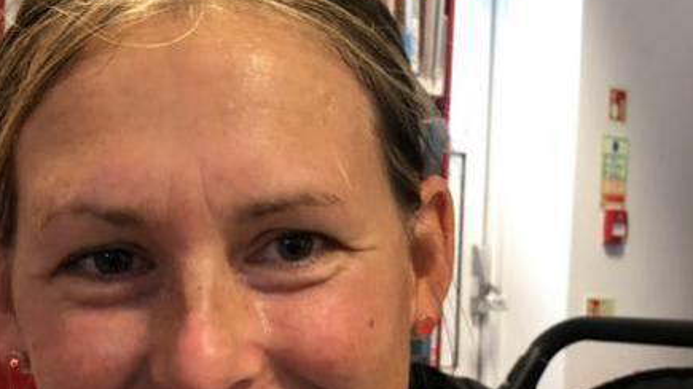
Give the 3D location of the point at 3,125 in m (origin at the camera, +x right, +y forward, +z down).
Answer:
(-0.23, 0.82, -0.05)

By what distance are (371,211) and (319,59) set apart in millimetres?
101

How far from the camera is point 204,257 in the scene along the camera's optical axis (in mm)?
697

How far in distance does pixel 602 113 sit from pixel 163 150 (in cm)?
331

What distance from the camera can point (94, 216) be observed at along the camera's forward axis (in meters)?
0.71

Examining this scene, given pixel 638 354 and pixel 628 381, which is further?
pixel 638 354

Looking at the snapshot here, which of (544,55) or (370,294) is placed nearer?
(370,294)

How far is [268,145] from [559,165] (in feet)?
10.4

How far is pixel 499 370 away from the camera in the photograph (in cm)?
386

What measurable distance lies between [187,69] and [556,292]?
10.3 ft

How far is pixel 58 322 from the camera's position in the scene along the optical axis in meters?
0.73

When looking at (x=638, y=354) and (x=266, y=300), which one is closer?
(x=266, y=300)

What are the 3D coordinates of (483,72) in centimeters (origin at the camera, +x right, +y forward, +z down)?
(45, 395, -40)

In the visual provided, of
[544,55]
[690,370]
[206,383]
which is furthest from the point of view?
[544,55]

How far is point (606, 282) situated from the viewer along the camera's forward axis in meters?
3.88

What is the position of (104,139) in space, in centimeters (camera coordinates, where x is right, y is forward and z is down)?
(-14, 71, -3)

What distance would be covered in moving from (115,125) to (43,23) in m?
0.14

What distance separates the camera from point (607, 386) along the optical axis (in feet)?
5.41

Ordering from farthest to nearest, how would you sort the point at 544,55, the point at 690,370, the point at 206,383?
the point at 544,55
the point at 690,370
the point at 206,383

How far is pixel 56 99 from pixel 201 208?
13cm

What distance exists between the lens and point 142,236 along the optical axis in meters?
0.70

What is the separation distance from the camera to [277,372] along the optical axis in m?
0.72

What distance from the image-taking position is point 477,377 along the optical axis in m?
3.91
